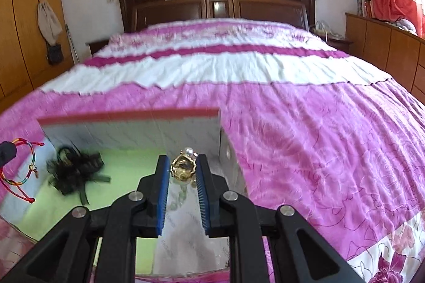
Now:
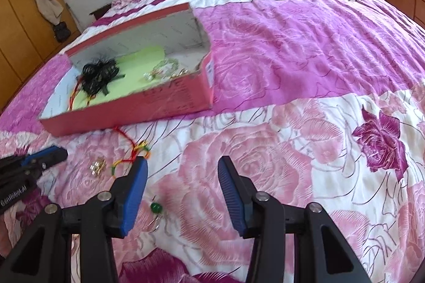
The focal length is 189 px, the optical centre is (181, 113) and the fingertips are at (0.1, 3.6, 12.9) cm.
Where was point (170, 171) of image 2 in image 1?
out of view
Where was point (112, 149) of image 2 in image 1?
out of view
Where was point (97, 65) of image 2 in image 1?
[76, 155]
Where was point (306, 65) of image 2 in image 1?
[344, 215]
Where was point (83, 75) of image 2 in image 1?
[56, 164]
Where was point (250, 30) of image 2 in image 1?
[281, 146]
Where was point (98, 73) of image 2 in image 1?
[75, 169]
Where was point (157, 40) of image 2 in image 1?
[160, 142]
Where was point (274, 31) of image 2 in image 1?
[312, 156]
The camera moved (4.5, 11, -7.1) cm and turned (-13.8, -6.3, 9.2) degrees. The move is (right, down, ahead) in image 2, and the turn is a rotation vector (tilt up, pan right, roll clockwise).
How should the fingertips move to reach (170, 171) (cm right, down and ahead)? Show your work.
In image 1: out of view, so can't triangulate
Depth ≈ 16.5 cm
Right of the camera ≈ -0.9 cm
Down from the camera ≈ 5.3 cm
From the fingertips = (right, down, depth) - fingertips = (-0.9, 5.3, 16.5) - (0.1, 3.6, 12.9) = (-1.0, 1.7, 3.6) cm
Would the fingertips close on that exact spot? no
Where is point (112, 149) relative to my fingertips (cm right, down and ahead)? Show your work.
In image 1: out of view, so can't triangulate
Depth ≈ 21.3 cm
Right of the camera ≈ -8.3 cm
Down from the camera ≈ 4.4 cm
From the fingertips = (right, down, depth) - fingertips = (-8.3, 4.4, 21.3) - (0.1, 3.6, 12.9) = (-8.4, 0.8, 8.4) cm
Would the fingertips close on that exact spot? no
